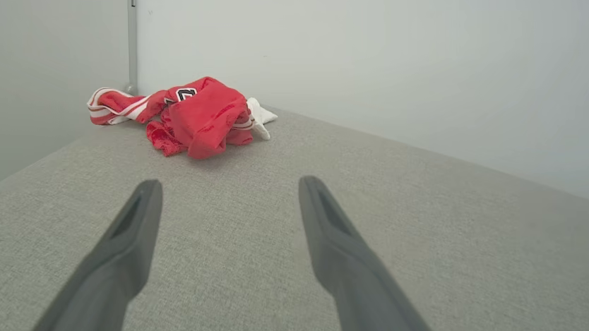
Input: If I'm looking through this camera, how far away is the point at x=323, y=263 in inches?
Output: The estimated depth of the point at x=323, y=263 from the camera is 3.3 inches.
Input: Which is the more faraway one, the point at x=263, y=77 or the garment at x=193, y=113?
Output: Of the two, the point at x=263, y=77 and the garment at x=193, y=113, the farther is the point at x=263, y=77.
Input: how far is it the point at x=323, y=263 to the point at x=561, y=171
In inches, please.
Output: A straight line from the point at x=323, y=263 to the point at x=561, y=171 would be 31.4 inches long.
